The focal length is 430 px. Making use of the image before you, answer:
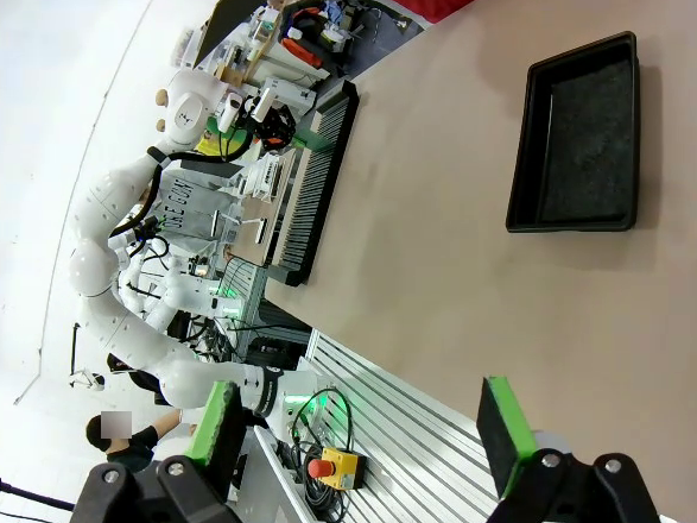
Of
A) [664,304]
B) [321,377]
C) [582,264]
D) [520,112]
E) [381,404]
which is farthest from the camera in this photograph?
[321,377]

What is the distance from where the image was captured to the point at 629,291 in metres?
0.283

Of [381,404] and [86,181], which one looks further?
[86,181]

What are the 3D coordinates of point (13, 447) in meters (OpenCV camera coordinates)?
(-3.119, 1.717, 2.818)

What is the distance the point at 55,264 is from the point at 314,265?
5.065 meters

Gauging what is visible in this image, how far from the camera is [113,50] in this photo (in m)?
4.480

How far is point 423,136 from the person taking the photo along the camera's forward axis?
642mm

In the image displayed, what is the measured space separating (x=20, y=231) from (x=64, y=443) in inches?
105.69

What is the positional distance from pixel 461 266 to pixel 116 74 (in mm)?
5664

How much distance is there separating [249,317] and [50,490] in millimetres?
2588

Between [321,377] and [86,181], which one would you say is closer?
[321,377]

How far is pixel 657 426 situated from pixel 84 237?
3.374 ft

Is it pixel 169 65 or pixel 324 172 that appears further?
pixel 169 65

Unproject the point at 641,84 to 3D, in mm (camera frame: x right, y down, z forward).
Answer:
(266, -161, 300)

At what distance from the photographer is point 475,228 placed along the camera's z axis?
479mm

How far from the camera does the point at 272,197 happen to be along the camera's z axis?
208.7cm

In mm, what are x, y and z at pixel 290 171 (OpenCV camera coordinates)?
(-270, -417, 1946)

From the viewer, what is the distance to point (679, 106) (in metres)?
0.261

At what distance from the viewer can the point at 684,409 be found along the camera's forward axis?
21.4 centimetres

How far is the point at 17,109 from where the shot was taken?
3.969m

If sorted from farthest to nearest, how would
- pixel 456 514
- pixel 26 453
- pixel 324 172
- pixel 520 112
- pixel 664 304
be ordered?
pixel 26 453
pixel 324 172
pixel 456 514
pixel 520 112
pixel 664 304

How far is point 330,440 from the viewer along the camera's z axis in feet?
3.087

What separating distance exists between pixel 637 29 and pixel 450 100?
12.39 inches
